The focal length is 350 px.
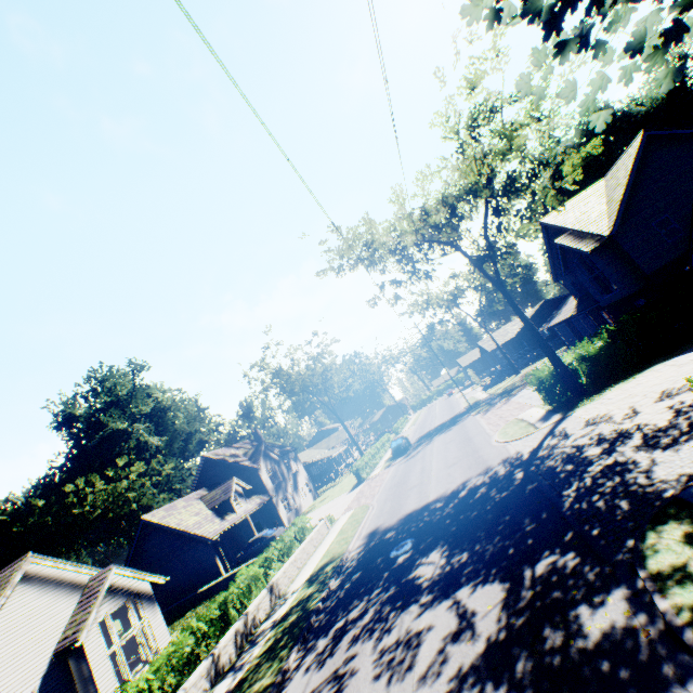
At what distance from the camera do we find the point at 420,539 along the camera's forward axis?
1308 cm

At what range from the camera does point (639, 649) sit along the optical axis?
496 centimetres

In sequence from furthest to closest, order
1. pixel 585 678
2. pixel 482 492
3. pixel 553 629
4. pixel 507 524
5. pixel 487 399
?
1. pixel 487 399
2. pixel 482 492
3. pixel 507 524
4. pixel 553 629
5. pixel 585 678

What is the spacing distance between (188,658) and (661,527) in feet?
46.6

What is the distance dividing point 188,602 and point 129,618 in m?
5.30

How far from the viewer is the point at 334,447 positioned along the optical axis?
2820 inches

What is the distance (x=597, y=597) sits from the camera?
615 centimetres

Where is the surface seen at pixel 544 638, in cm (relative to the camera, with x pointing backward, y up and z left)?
(-599, -505, -342)

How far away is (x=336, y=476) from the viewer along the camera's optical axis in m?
57.9

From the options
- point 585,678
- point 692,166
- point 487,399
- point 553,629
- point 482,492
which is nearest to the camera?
point 585,678

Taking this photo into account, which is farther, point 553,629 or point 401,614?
point 401,614

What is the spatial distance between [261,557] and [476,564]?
43.9 ft

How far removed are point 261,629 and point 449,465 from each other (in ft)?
42.5

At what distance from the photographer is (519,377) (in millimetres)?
42406

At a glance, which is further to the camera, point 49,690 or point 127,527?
point 127,527

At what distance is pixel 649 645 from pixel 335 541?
54.7ft

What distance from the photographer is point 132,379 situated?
62.4m

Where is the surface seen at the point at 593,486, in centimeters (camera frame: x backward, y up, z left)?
(-955, -386, -682)

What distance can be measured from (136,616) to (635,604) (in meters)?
23.2

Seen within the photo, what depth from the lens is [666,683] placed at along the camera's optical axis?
4.39 meters

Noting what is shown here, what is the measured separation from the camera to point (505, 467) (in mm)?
15156

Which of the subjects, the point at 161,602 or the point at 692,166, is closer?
the point at 692,166

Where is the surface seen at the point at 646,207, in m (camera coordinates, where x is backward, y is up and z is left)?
(-22.02, 8.84, -19.09)
